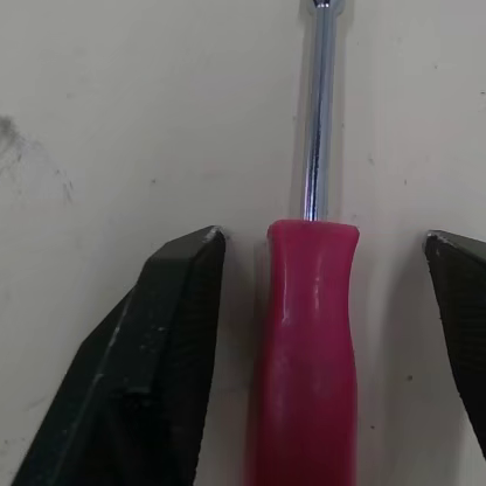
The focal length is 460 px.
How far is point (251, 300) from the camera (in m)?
0.100
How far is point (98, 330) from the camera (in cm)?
6.9
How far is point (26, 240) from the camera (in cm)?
10.0
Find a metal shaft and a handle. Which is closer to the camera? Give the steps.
Metal shaft: pixel (312, 202), depth ≈ 10.2 cm
Handle: pixel (303, 407), depth ≈ 8.1 cm
Depths: 8.1 < 10.2
Closer: handle
